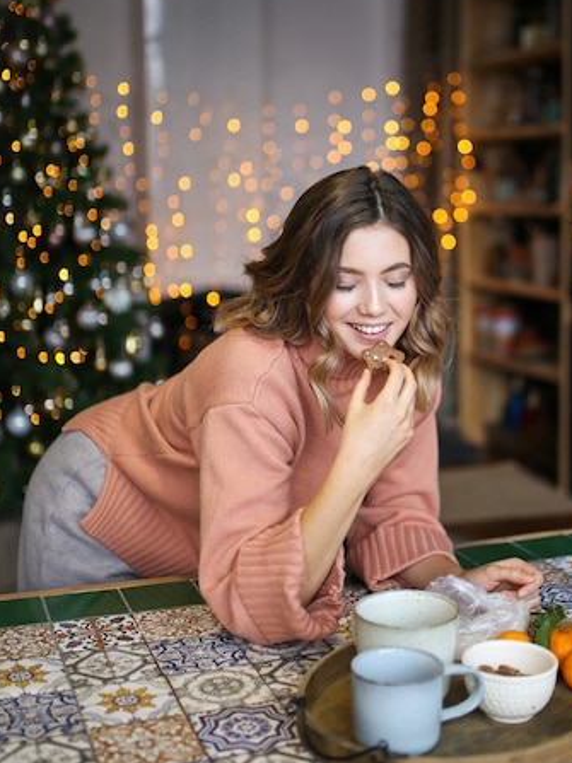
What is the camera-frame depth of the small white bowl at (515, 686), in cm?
112.2
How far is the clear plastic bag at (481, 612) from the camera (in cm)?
135.4
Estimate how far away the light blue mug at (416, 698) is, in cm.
105.0
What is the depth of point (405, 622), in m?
1.202
